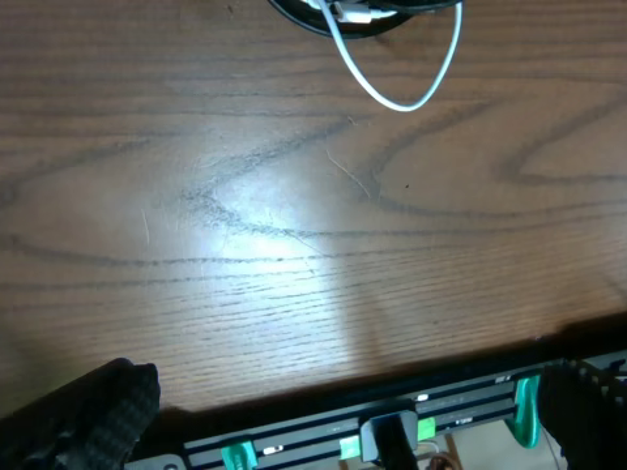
1. How far off is the spot at pixel (596, 240) from whoever took this picture? Give it in cm.
30.1 centimetres.
2. State how much farther from the camera the spot at pixel (90, 247) is than the spot at pixel (617, 406). Give it in cm.
18.1 centimetres.
3. How far from the camera would you say the spot at pixel (246, 404) is? Give it in cm.
32.2 centimetres.
4. Distance of the spot at pixel (90, 247) relative to the spot at pixel (596, 240)? Give it in cm.
34.1 centimetres.
5. Which one's further back, the spot at pixel (417, 436) or the spot at pixel (184, 337)?
The spot at pixel (417, 436).
6. Tell me how far into the scene the spot at pixel (238, 31) sits, measured from the camera. Give it in cm.
20.8 centimetres.
